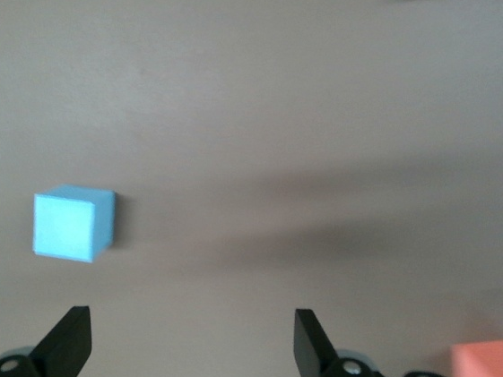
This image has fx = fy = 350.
How far are the gripper fingertips from the orange block at (x=477, y=372) in cm? Just the number.
39.0
How far are the gripper fingertips from the blue block at (x=71, y=223) in cm? Just the number.
22.1
